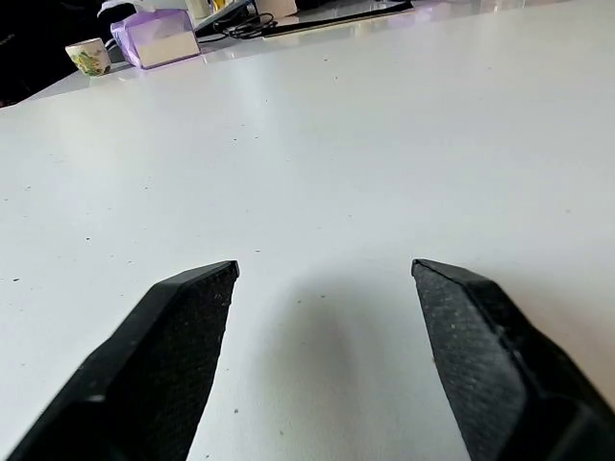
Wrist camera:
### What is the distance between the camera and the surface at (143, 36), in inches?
16.8 inches.

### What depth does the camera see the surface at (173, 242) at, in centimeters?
14.3 centimeters.

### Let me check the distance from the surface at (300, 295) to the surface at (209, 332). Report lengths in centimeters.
3.9 centimeters.

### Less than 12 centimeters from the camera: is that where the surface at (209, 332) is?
Yes.

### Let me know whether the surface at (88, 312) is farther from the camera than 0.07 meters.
Yes.

